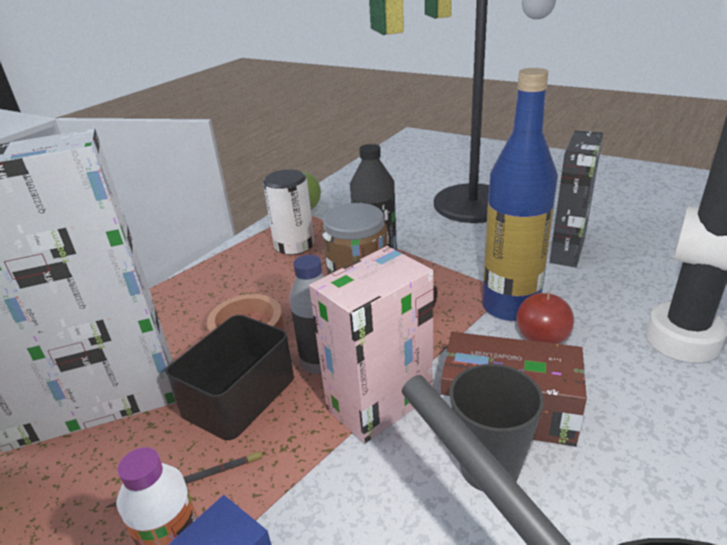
<question>depth of the cup seen at (498, 408)
In m, please.</question>
<answer>approx. 0.531 m</answer>
<question>depth of the box seen at (575, 197)
In m, please.</question>
<answer>approx. 0.756 m</answer>
<question>depth of pixel (151, 178)
In m, please.</question>
<answer>approx. 1.512 m</answer>
<question>depth of the bottle seen at (153, 499)
In m, please.</question>
<answer>approx. 0.421 m</answer>
<question>depth of pixel (88, 199)
In m, please.</question>
<answer>approx. 0.488 m</answer>
<question>depth of pixel (179, 403)
In m, please.</question>
<answer>approx. 0.595 m</answer>
<question>0.8 m — is pixel (722, 510) closer than that to the camera? (Y/N)</question>
<answer>Y</answer>
